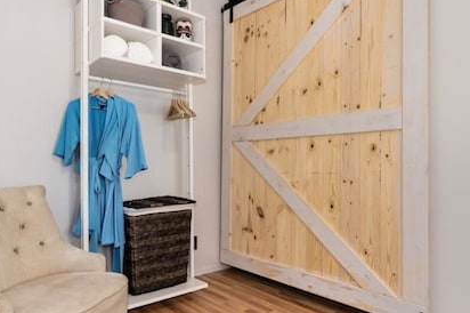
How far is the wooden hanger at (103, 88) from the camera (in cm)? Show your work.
Opposite edges: (90, 93), (115, 93)
Actual size ≈ 16.9 cm
Size in the image = 115 - 90 = 25 px
Focal length ≈ 340 px
Distance = focal length · actual size / size in the image = 340 · 16.9 / 25 = 229.8 cm
